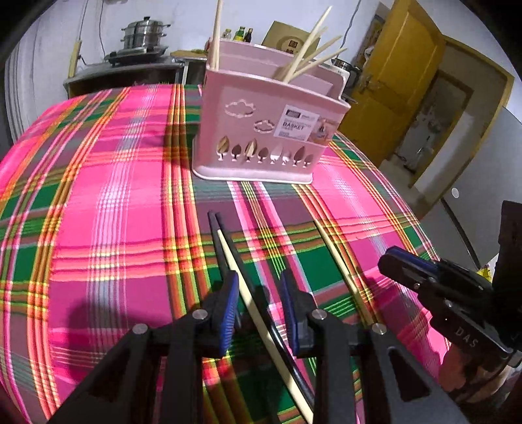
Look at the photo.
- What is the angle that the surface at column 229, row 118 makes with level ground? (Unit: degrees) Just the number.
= 89
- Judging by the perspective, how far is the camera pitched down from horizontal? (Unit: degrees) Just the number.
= 45
